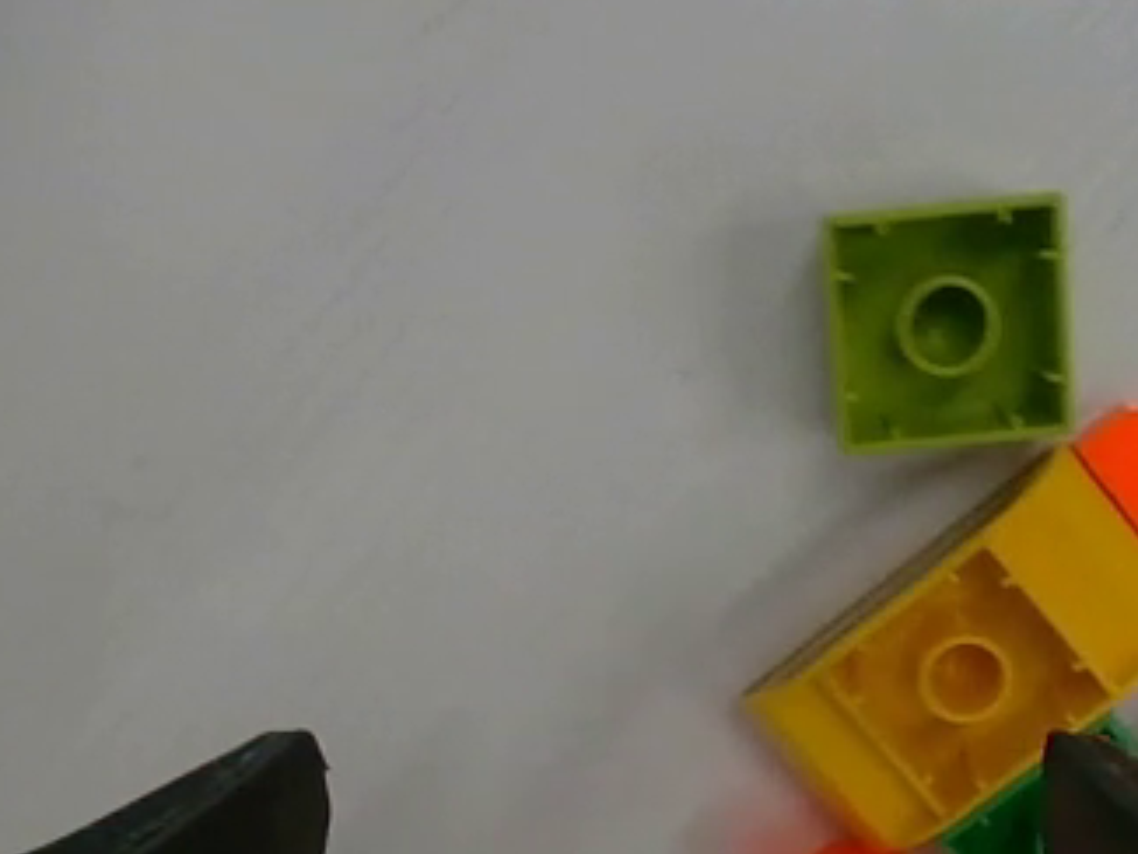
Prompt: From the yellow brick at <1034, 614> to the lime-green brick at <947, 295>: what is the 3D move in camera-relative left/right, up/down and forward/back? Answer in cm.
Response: 1.4 left / 4.4 up / 1.1 back

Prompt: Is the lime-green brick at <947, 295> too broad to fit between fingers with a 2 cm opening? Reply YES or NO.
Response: YES

